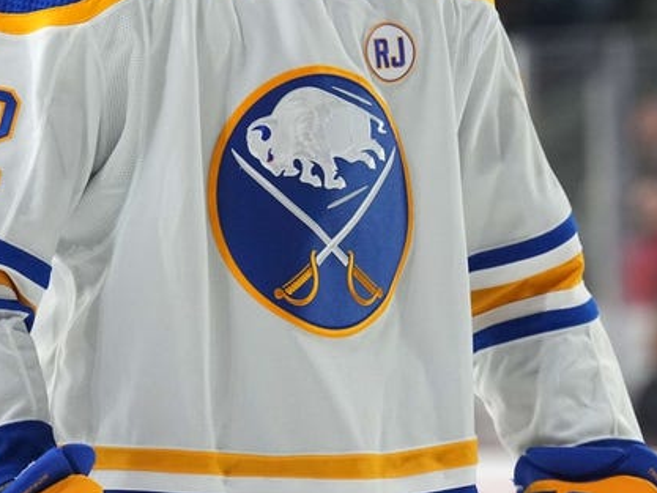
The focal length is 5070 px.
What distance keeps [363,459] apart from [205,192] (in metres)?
0.26

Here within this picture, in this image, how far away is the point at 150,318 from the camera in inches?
159

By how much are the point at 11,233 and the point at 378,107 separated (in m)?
0.41

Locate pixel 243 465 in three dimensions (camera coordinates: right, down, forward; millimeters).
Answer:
(-69, 177, 4088)

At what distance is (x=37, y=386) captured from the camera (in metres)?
3.94

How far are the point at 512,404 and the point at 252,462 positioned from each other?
533mm

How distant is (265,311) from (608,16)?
13.2 meters

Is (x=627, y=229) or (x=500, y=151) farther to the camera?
(x=627, y=229)

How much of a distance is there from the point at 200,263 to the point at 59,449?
0.92ft

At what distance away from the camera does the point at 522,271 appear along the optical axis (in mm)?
4521

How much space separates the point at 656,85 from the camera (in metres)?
12.7

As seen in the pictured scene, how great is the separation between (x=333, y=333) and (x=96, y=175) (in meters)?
0.23

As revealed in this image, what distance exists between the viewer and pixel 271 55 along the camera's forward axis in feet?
13.6

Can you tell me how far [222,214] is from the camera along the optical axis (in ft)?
13.4

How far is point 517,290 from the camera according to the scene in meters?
4.53

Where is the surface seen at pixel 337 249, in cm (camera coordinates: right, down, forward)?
(1, 0, 412)

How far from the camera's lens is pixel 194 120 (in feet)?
13.3

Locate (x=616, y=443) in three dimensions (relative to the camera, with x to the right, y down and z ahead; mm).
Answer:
(250, 171, 4408)

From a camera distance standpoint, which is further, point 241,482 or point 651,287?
point 651,287

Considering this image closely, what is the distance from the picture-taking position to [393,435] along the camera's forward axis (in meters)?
4.19
